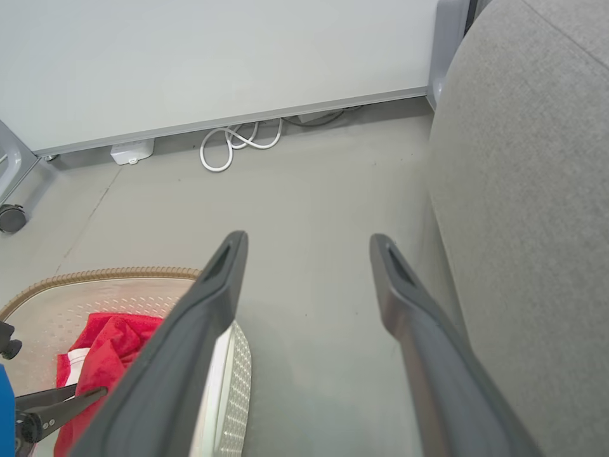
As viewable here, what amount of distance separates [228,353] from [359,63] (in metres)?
0.549

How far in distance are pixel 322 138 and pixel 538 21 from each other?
52.1 cm

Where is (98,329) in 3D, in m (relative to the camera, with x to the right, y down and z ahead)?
(-0.269, 0.131, 0.403)

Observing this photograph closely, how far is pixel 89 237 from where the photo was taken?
63.2 centimetres

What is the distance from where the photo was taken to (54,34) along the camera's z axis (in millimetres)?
532

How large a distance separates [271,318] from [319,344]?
8.2cm

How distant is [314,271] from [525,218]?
345mm

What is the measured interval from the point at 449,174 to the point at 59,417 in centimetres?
43.4

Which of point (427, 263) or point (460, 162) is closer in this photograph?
point (460, 162)

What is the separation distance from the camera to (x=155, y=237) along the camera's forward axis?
1.976 ft

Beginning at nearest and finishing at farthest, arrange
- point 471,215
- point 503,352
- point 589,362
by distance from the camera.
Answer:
point 589,362 < point 503,352 < point 471,215

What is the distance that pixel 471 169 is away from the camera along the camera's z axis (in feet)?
0.843

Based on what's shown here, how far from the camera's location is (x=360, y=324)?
1.418 ft

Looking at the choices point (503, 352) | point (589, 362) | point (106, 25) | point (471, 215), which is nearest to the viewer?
point (589, 362)

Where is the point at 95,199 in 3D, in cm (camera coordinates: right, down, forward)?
(-47.5, -6.6, 70.4)

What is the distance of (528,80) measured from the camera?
190mm

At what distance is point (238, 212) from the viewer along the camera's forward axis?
1.980ft

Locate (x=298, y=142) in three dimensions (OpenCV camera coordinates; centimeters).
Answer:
(-1.4, -19.6, 70.4)

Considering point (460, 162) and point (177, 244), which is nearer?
point (460, 162)

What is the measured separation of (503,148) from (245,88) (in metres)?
0.535

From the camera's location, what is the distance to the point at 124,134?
70.6cm

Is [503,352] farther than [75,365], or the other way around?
[75,365]

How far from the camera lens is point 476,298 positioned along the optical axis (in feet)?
0.837
